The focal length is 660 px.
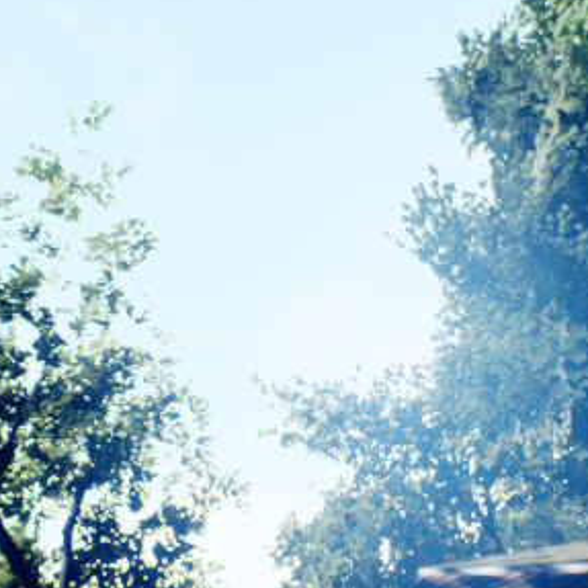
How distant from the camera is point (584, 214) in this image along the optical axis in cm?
1912

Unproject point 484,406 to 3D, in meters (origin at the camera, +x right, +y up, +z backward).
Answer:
(7.34, -4.34, -23.96)

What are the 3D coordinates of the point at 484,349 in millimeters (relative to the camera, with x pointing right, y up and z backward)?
(7579, -2242, -24862)

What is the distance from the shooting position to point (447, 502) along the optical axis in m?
46.8

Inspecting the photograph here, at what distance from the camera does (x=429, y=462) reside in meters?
49.0

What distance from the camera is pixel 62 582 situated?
831 inches

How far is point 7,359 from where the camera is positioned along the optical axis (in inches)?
803

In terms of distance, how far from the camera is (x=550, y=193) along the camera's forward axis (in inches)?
744

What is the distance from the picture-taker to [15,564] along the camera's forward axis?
20359 mm

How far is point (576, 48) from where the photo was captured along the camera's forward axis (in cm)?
1745

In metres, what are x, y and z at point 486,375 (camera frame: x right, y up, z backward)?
(8.07, -3.46, -26.13)

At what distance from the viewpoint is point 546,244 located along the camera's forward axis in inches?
688
